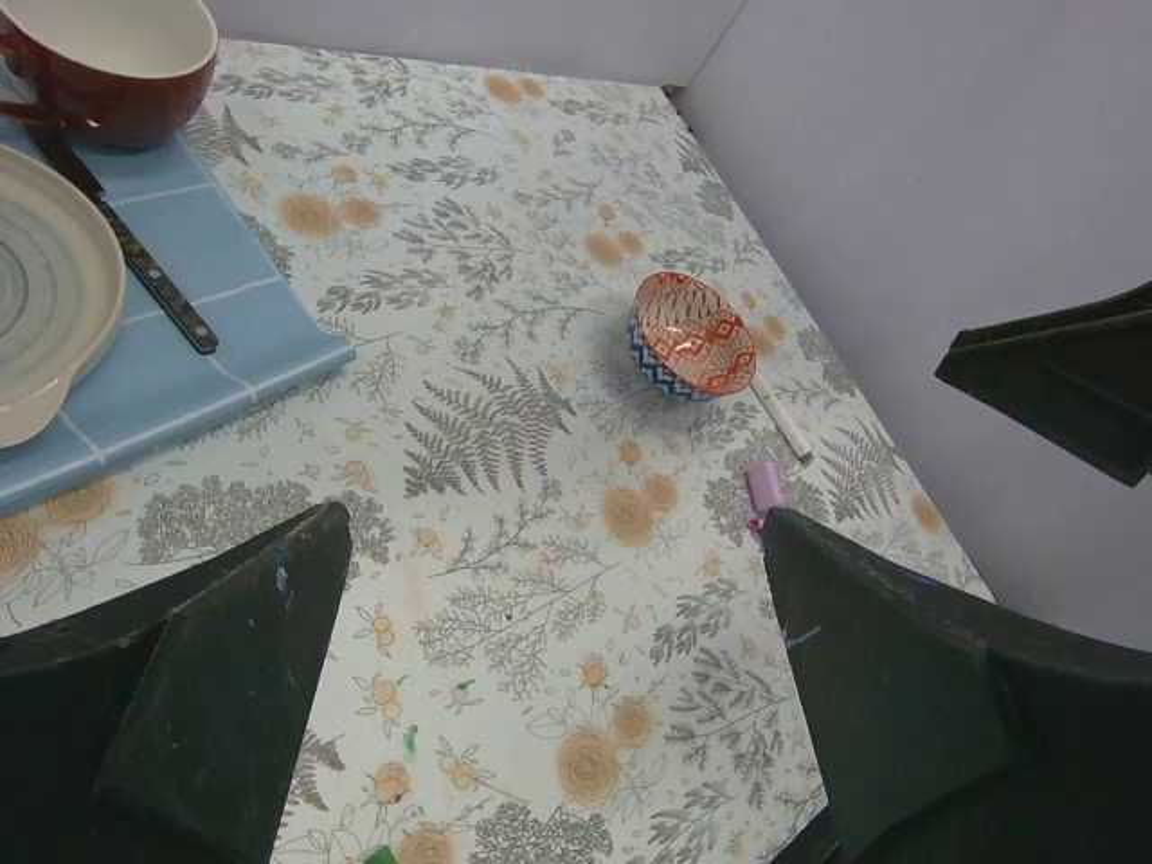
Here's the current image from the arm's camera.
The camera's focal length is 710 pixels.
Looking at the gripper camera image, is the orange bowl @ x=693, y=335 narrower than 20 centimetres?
yes
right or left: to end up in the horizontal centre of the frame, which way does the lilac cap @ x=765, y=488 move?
left
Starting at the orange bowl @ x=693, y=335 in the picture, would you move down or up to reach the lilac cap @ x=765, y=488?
down
